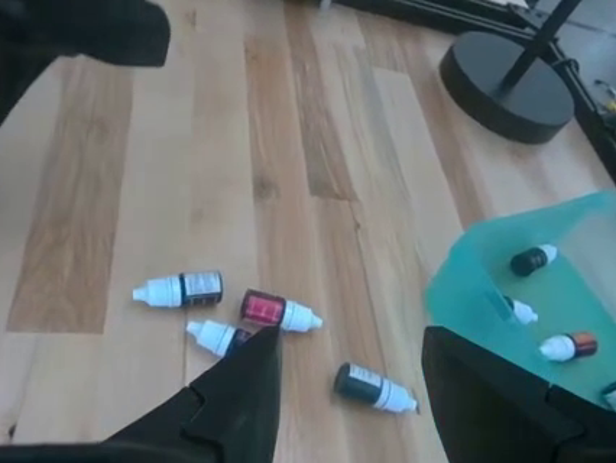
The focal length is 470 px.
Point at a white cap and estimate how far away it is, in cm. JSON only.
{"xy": [159, 291], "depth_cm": 25.9}
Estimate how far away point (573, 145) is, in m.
0.52
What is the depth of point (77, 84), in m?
0.34
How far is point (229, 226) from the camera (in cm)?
31.4
